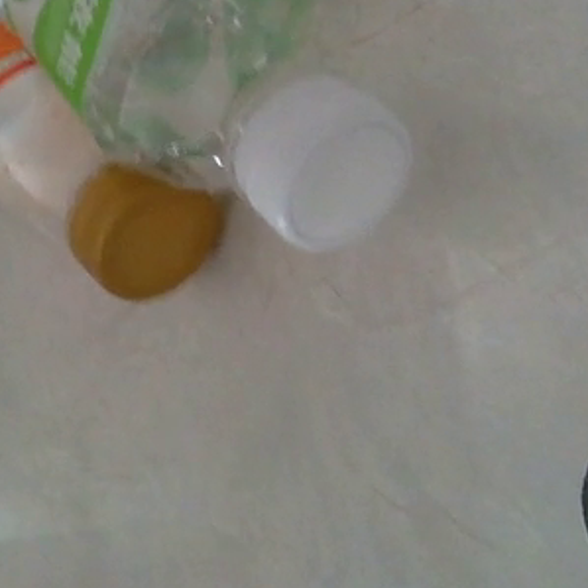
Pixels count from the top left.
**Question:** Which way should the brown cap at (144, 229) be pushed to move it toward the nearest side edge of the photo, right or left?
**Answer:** left

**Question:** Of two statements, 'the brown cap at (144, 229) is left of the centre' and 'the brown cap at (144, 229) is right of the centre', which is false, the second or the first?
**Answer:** the second

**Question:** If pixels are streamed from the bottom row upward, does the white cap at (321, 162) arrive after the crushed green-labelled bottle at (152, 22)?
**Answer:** no

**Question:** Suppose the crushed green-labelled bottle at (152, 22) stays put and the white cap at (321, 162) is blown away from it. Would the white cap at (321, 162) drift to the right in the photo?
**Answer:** yes

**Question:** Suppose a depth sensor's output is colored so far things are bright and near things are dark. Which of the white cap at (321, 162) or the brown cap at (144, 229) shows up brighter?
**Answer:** the brown cap

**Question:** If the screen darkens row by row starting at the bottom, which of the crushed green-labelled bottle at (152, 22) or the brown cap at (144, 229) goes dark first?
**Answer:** the brown cap

